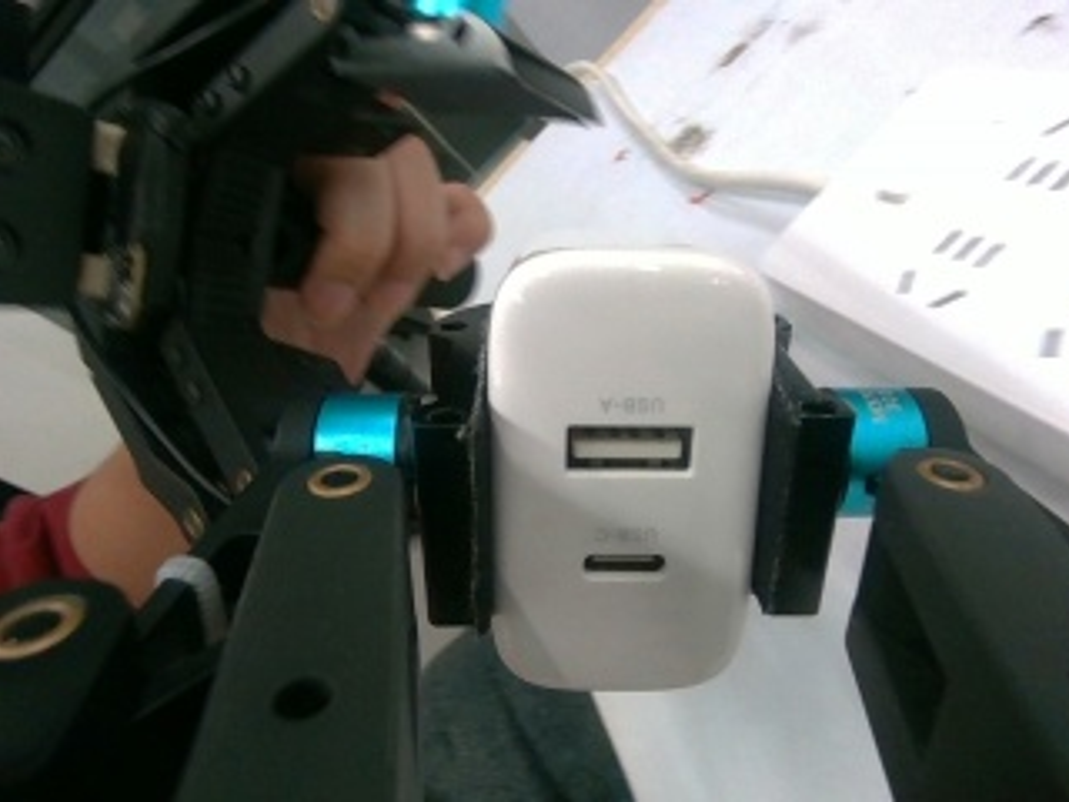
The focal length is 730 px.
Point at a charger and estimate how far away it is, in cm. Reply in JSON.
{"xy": [629, 349], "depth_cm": 8.5}
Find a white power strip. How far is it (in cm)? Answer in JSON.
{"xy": [1013, 258], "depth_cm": 17.2}
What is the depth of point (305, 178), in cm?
16.6
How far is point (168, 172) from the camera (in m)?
0.15
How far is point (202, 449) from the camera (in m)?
0.15
